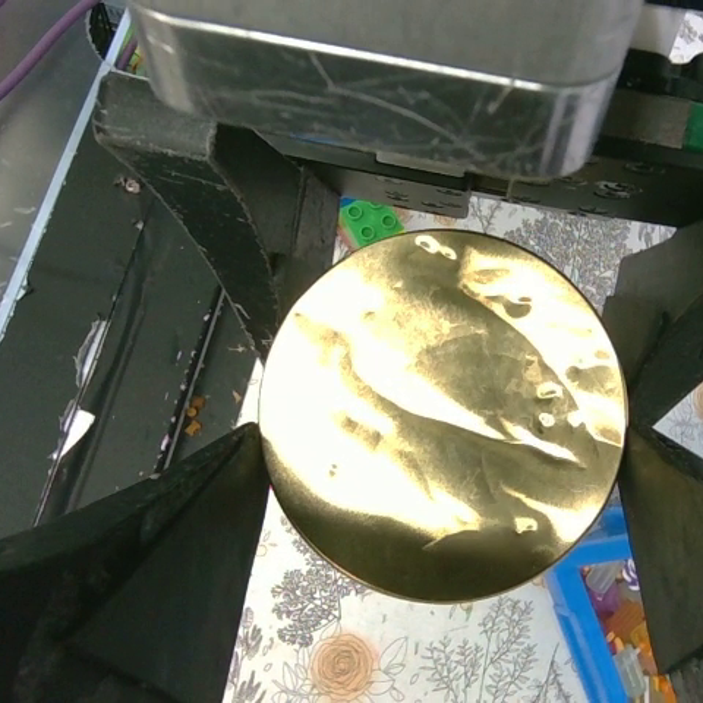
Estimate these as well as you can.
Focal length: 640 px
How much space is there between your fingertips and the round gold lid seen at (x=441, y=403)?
Approx. 1.6 centimeters.

